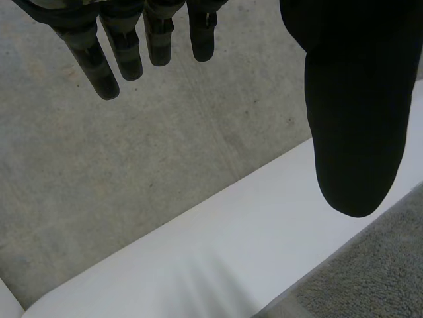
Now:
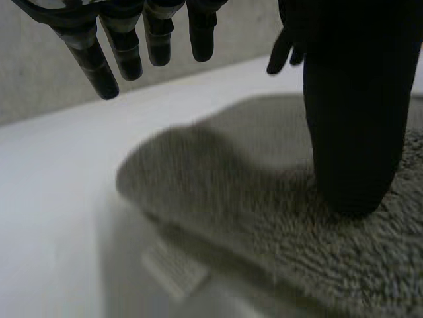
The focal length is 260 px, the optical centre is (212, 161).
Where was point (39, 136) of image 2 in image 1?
[184, 241]
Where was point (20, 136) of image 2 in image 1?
[166, 244]
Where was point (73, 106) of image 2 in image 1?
[193, 205]
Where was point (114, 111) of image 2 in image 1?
[241, 202]
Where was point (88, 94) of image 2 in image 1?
[204, 191]
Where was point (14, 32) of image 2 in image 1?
[145, 154]
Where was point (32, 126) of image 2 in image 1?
[169, 232]
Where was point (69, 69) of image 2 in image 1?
[187, 172]
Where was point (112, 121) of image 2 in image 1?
[247, 212]
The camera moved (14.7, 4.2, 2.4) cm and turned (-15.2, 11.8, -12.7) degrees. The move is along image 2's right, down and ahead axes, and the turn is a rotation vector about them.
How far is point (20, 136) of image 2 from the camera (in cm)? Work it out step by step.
Match in image 1: (166, 244)
Lens distortion: small
Corrected for the turn = (166, 244) rotated by (15.2, -11.8, 12.7) degrees = (101, 157)
Shift in x = 101 - 20 = 81 px
Pixels from centre = 101 - 212 = -111 px
Depth = (focal length * move right - pixels from centre * move ahead) / shift = (260 * 14.7 - (-111) * 2.4) / 81 = (3822 - (-266.4)) / 81 = 4088.4 / 81 = 50.5 cm
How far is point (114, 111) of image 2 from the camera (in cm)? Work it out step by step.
Match in image 1: (241, 202)
Lens distortion: small
Corrected for the turn = (241, 202) rotated by (15.2, -11.8, 12.7) degrees = (185, 132)
Shift in x = 185 - 114 = 71 px
Pixels from centre = 185 - 212 = -27 px
Depth = (focal length * move right - pixels from centre * move ahead) / shift = (260 * 14.7 - (-27) * 2.4) / 71 = (3822 - (-64.8)) / 71 = 3886.8 / 71 = 54.7 cm
